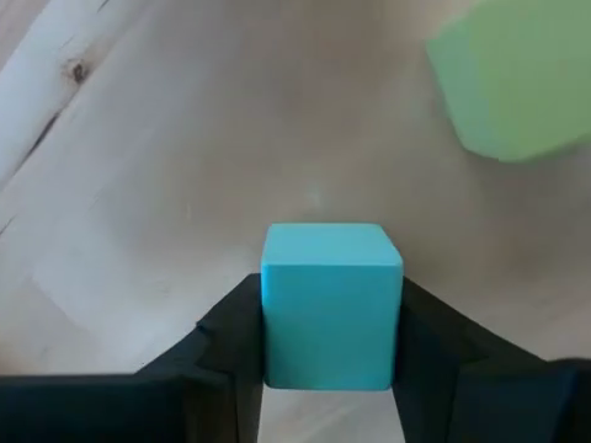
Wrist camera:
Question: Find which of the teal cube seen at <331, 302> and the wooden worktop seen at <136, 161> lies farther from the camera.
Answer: the wooden worktop

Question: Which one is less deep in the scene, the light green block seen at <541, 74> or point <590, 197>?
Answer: the light green block seen at <541, 74>

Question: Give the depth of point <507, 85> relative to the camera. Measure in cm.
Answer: roughly 7.1 cm

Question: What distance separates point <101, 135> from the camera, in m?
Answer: roughly 0.115 m

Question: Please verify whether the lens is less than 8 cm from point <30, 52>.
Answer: no

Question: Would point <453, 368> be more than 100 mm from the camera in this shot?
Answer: no

